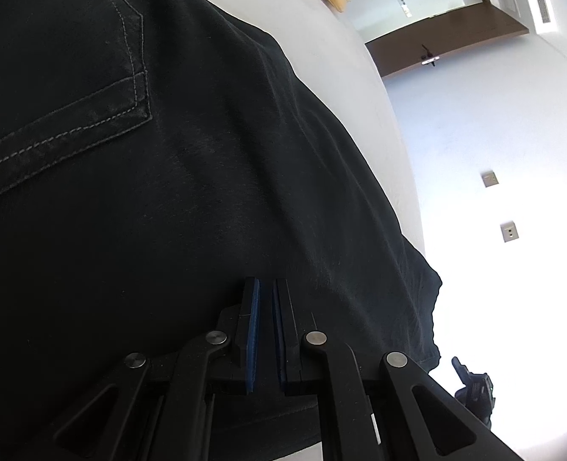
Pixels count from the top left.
Figure out whether the back pocket at 60,108 or pixel 443,228 is nearer the camera.
A: the back pocket at 60,108
B: pixel 443,228
-> A: the back pocket at 60,108
Figure out whether pixel 457,327 or pixel 173,252 is nearer the camera.
A: pixel 173,252
B: pixel 457,327
-> A: pixel 173,252
Figure out whether pixel 388,92 or the pants at 145,201 is nearer the camera.
A: the pants at 145,201
B: pixel 388,92
-> A: the pants at 145,201
Figure out whether pixel 160,293 or pixel 417,36 is nearer the camera.
A: pixel 417,36
B: pixel 160,293
-> B: pixel 160,293
How far does pixel 376,54 lie from the point of view of this shot?
A: 3139 mm
B: 2026 mm
-> B: 2026 mm
Now find how far the pants at 145,201 is from the back pocket at 60,108.
A: 36 mm
B: 53 mm
-> B: 53 mm
Tell me the distance between pixel 173,252 and pixel 417,36.
A: 5319 mm
B: 2768 mm
-> B: 2768 mm
